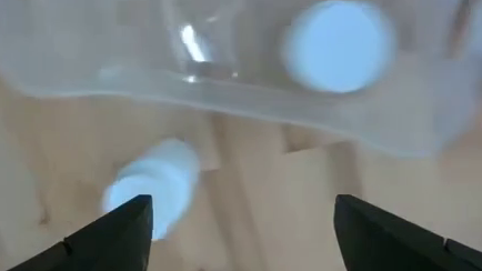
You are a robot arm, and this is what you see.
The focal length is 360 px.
side-to-side offset of the bottle at column 156, row 186 from fingertips
I need it in centimetres.
left 4.1 centimeters
Along the gripper's forward direction, how far do the fingertips have left to the bottle at column 156, row 186 in centimetres?
7.0 centimeters
